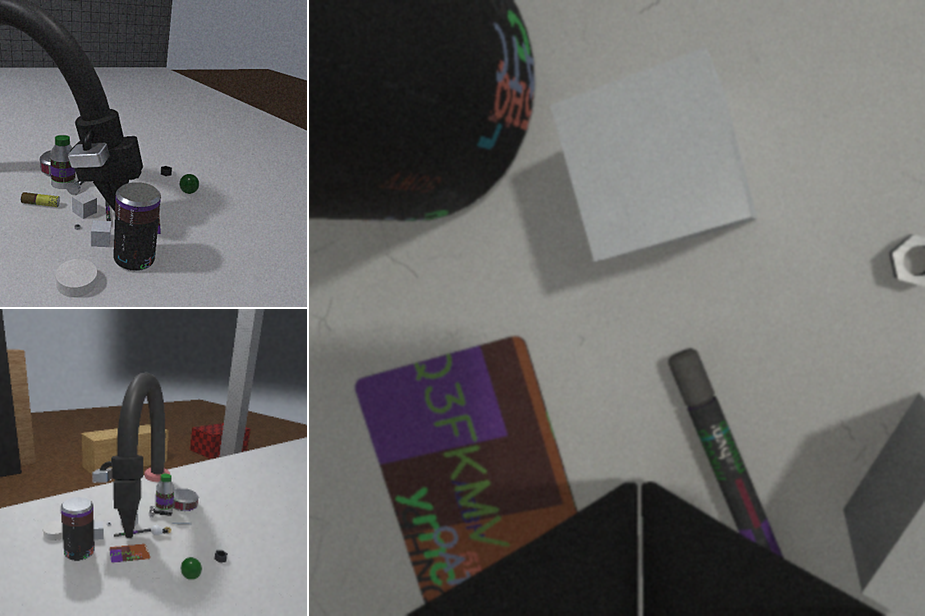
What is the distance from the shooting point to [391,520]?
0.17 meters

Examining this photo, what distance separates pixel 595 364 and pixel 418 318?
0.05 m

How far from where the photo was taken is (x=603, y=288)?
14.2 cm

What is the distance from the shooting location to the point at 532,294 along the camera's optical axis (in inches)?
5.81

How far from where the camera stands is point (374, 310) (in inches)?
6.33

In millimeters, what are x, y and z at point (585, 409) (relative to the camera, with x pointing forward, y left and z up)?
(148, 8, -26)

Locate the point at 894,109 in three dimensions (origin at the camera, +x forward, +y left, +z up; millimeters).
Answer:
(120, -59, 42)

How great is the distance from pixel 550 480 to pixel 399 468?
4.5cm

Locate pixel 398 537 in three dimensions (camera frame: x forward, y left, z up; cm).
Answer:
(16.9, 6.3, -6.6)

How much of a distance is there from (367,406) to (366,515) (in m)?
0.03

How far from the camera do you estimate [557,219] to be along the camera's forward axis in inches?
5.63

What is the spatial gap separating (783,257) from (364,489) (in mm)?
133

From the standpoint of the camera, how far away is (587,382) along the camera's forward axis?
0.15 m

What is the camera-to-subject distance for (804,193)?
0.416ft

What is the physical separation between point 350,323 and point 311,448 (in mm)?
41

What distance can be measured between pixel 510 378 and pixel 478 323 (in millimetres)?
17

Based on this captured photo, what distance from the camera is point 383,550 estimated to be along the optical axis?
0.17m

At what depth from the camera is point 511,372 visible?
0.496 ft
